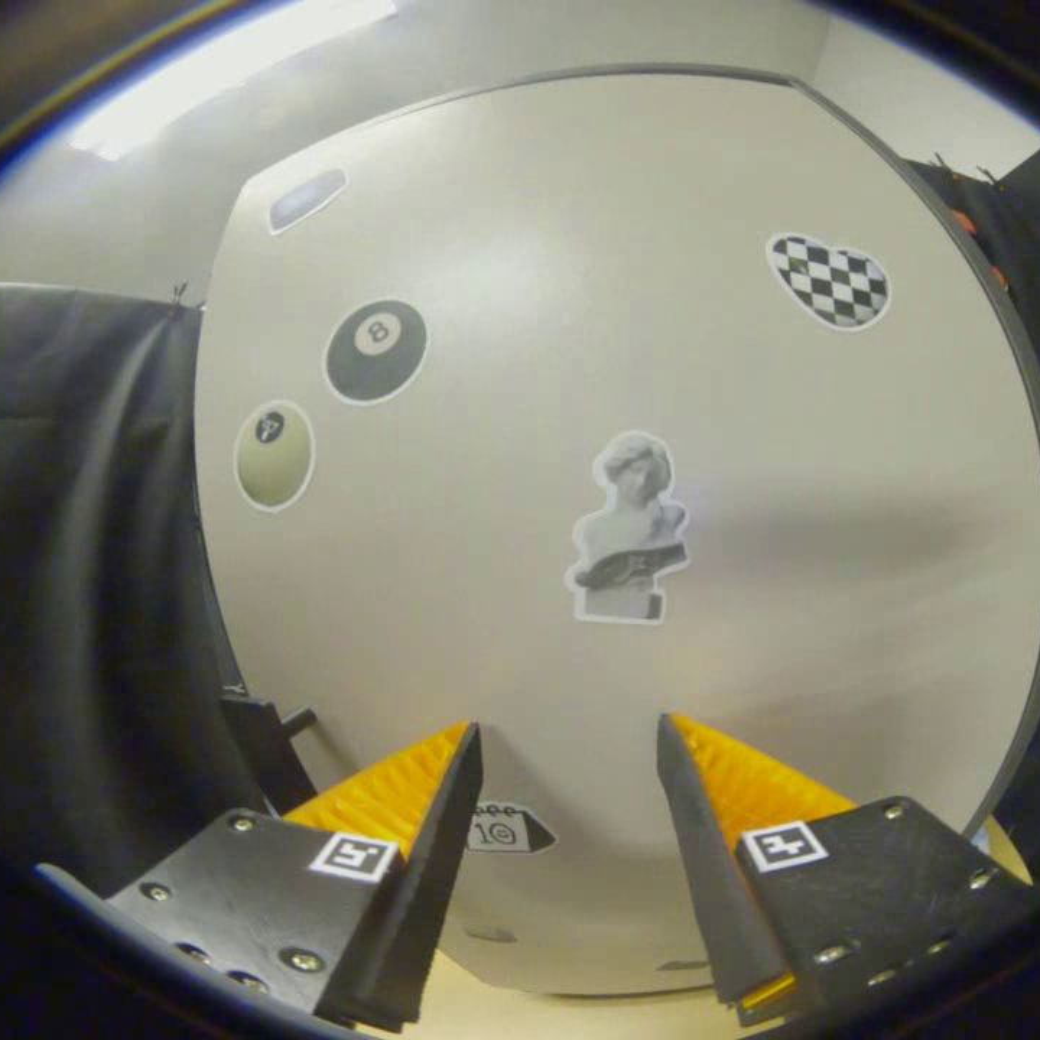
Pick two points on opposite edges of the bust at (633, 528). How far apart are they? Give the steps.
Physical span ~ 3.0 cm
Opposite edges: (577, 521), (683, 536)
Span in the image = sqrt((683 - 577)**2 + (536 - 521)**2) = 107 px
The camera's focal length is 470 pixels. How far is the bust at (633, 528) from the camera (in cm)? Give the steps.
Distance = focal length * physical span / span in the image = 470 * 3.0 / 107 = 13.2 cm
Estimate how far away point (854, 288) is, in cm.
11.7
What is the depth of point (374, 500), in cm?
13.6
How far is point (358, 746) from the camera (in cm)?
14.4
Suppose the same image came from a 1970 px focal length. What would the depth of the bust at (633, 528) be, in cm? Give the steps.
Distance = focal length * physical span / span in the image = 1970 * 3.0 / 107 = 55.2 cm
